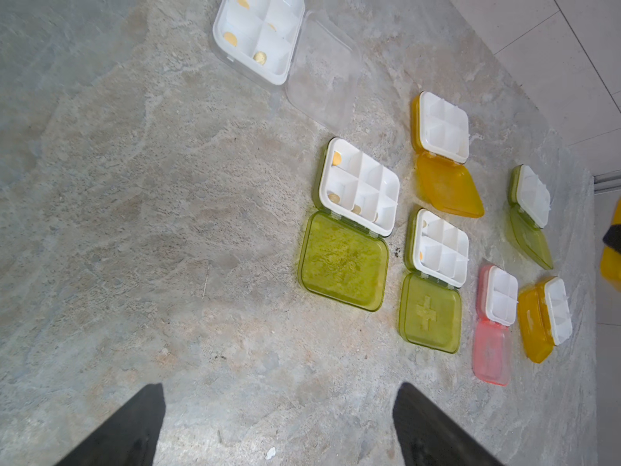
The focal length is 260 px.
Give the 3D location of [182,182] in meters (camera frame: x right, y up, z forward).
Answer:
(-0.092, 0.033, 0.176)

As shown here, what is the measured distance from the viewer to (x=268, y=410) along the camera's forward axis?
188mm

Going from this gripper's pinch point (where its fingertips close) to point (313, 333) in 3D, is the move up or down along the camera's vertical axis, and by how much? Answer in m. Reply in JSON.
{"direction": "down", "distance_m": 0.026}

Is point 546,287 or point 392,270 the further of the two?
point 546,287

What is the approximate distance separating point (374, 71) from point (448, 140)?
120 millimetres

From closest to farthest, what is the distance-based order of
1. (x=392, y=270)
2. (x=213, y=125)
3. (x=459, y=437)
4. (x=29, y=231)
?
1. (x=459, y=437)
2. (x=29, y=231)
3. (x=213, y=125)
4. (x=392, y=270)

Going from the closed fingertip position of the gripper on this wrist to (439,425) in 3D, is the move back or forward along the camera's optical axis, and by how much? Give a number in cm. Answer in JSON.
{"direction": "back", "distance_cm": 1.8}

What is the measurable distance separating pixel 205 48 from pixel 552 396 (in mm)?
633

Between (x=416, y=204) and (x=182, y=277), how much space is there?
0.266 meters

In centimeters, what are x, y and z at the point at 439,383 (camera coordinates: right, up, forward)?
(14.0, -15.5, 30.0)

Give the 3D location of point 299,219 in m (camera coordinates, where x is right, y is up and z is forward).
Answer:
(-0.011, 0.010, 0.227)

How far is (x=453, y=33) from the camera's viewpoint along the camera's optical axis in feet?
1.358

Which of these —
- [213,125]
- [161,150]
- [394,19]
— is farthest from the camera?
[394,19]

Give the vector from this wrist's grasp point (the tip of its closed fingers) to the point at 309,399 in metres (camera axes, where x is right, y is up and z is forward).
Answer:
(0.011, -0.072, 0.116)

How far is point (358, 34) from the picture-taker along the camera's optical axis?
0.989ft

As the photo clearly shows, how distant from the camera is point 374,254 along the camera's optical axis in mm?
269

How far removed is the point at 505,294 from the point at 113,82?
1.525 ft

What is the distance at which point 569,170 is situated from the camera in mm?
604

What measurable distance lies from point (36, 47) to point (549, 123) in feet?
2.484

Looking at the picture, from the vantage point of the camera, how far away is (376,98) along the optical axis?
0.304m

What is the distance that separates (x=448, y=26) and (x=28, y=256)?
1.743 ft

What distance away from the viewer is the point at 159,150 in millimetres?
170

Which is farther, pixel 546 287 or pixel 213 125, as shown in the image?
pixel 546 287

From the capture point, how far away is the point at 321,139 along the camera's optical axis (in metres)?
0.255

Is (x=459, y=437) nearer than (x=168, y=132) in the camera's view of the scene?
Yes

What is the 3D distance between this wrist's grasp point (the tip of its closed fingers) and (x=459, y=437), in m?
0.055

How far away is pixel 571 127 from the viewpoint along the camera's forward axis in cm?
60.0
